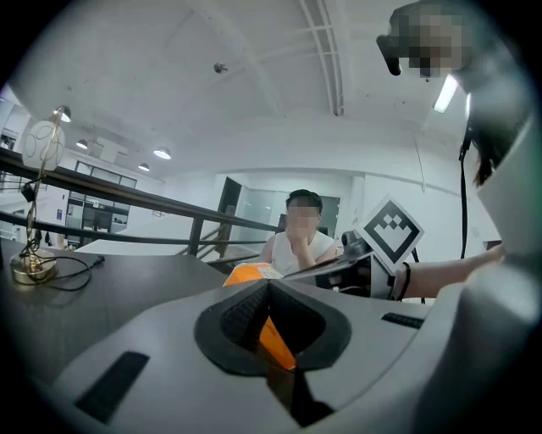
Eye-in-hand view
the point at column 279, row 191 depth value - 413 centimeters.
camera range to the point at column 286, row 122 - 239 centimeters.
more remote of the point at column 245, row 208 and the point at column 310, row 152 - The point at column 245, row 208.
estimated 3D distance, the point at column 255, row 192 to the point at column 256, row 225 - 330 centimeters.
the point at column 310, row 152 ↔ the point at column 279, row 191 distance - 210 centimeters.
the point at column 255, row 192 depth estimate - 451 centimeters.
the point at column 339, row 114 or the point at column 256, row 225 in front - The point at column 256, row 225.
